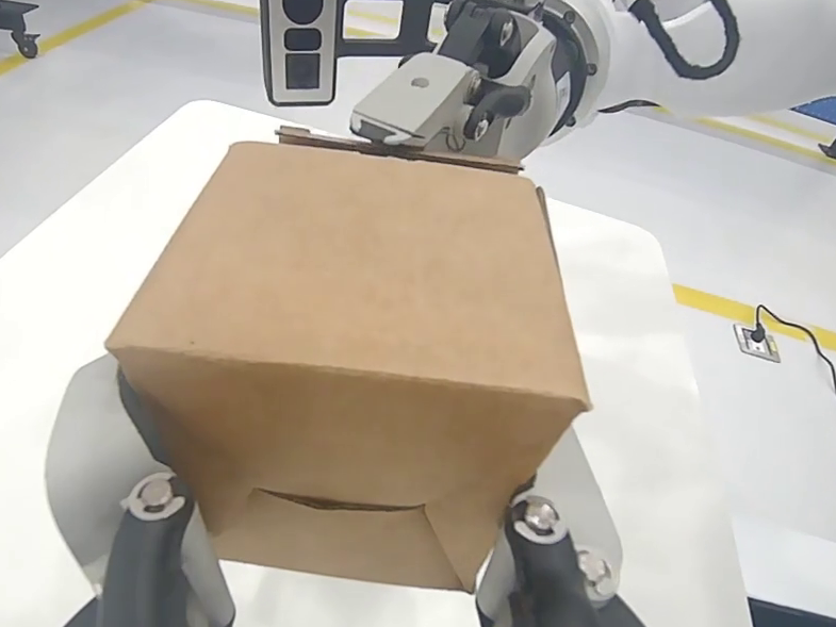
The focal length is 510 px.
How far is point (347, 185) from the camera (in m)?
0.114
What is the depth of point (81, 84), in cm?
191.6
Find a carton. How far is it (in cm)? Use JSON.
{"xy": [349, 298], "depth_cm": 9.0}
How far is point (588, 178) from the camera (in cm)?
194.5
